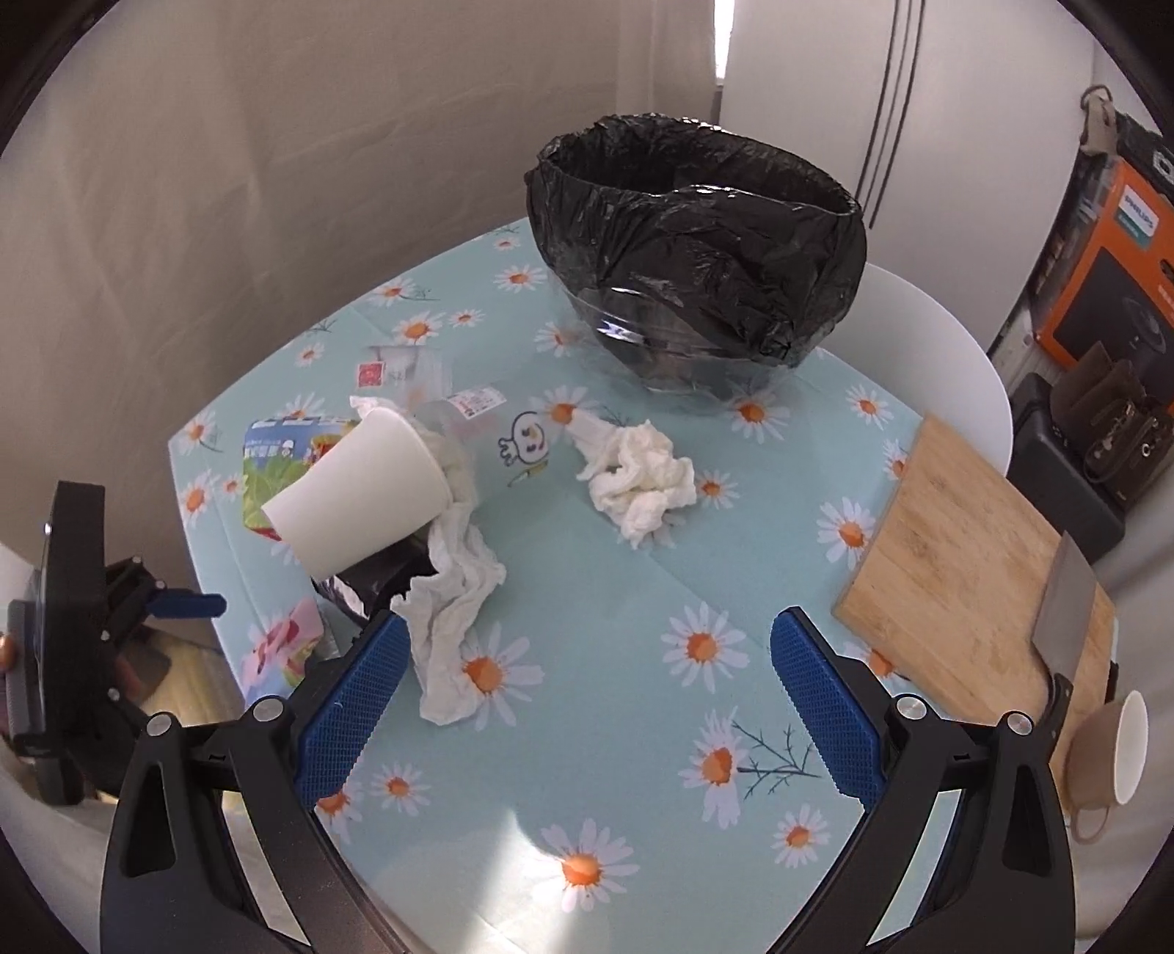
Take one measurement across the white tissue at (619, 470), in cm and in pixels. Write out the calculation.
Actual size ≈ 6.5 cm
Endpoints: (590, 498), (661, 432)
Size in pixels = √((661 - 590)² + (498 - 432)²) = 97 px
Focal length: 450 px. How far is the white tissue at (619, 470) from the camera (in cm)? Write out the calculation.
Distance = focal length × actual size / size in pixels = 450 × 6.5 / 97 = 30.2 cm
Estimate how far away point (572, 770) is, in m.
0.220
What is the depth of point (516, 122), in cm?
64.3
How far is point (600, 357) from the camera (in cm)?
37.4
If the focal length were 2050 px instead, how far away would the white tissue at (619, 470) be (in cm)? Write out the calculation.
Distance = focal length × actual size / size in pixels = 2050 × 6.5 / 97 = 137.4 cm
